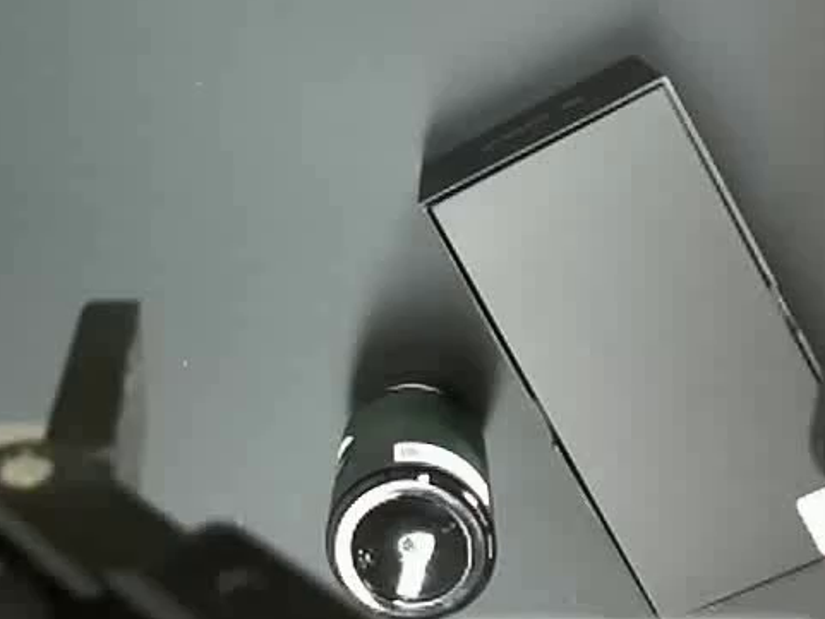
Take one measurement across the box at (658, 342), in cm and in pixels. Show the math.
Physical size ~ 9.8 cm
Endpoints: (540, 405), (774, 281)
Apparent size = sqrt((774 - 540)**2 + (405 - 281)**2) = 265 px
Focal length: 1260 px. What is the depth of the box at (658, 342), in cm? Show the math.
Distance = focal length * physical size / apparent size = 1260 * 9.8 / 265 = 46.6 cm
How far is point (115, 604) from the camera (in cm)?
9.2
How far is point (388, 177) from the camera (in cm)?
55.6
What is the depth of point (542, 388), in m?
0.489
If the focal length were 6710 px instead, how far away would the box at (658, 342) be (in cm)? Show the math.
Distance = focal length * physical size / apparent size = 6710 * 9.8 / 265 = 248.1 cm
